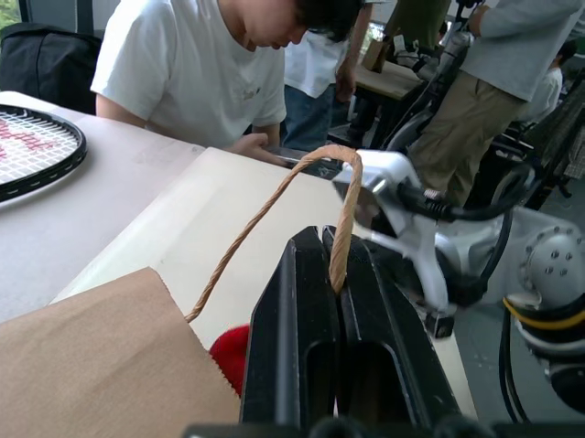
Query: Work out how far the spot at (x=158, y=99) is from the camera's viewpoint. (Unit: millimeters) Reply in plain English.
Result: The depth of the spot at (x=158, y=99) is 686 mm.
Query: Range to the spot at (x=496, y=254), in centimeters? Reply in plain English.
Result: The z-distance from the camera to the spot at (x=496, y=254) is 24.7 cm.
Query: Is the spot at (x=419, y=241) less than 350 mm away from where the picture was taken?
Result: Yes
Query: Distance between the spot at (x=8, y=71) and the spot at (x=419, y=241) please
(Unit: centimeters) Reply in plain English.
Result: In the real scene, the spot at (x=8, y=71) and the spot at (x=419, y=241) are separated by 90.3 cm, point to point.
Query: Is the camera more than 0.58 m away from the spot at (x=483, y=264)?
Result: No
